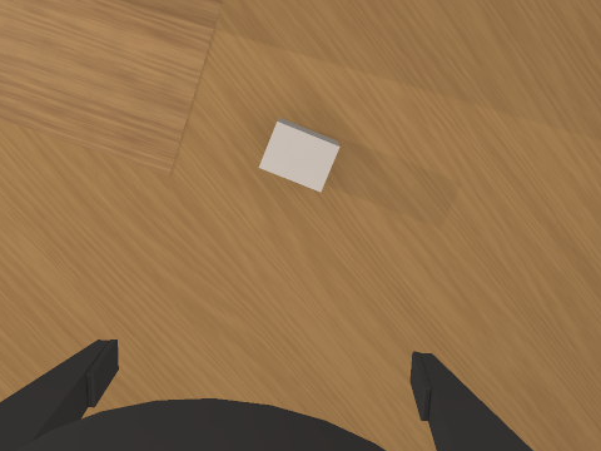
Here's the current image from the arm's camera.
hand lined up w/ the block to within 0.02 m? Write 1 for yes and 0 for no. 1
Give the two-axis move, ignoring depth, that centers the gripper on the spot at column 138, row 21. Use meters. left by 0.110 / up by 0.096
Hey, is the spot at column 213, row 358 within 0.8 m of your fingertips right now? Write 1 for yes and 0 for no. 1
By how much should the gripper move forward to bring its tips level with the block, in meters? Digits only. 0.237
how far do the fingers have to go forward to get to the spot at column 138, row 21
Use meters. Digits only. 0.267
